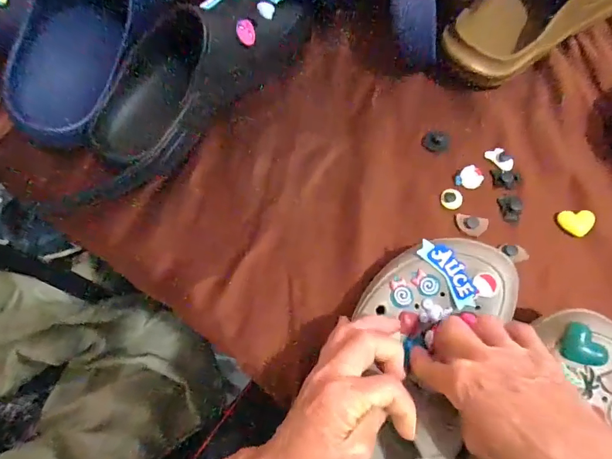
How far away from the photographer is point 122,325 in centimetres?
82.3

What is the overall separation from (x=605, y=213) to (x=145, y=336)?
2.636 feet

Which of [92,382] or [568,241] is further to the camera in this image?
[92,382]

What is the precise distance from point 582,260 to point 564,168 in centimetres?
9.7

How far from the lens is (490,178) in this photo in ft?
1.38

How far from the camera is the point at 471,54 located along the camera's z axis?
0.44 m

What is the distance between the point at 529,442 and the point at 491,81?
0.36 meters

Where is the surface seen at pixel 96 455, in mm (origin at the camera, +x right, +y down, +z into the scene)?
(-344, 371, 672)

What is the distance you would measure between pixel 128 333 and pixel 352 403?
692 millimetres

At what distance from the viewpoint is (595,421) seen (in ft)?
0.72

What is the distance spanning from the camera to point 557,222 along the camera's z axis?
40.4 centimetres

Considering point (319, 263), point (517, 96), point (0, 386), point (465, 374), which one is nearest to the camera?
point (465, 374)

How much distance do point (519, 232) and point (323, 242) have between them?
0.20 meters

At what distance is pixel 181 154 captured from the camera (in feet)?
1.46

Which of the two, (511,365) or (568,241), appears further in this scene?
(568,241)

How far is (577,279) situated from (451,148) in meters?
0.18

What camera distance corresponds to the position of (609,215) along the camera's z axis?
40.9cm

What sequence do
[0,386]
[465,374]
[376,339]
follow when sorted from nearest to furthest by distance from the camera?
[465,374]
[376,339]
[0,386]

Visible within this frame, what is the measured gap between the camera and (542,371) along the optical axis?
252mm

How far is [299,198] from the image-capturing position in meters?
0.45

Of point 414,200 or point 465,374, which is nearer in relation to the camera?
point 465,374

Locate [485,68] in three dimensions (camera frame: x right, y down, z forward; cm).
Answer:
(19.4, -17.4, 44.1)

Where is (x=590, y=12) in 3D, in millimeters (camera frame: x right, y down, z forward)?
(301, -230, 433)
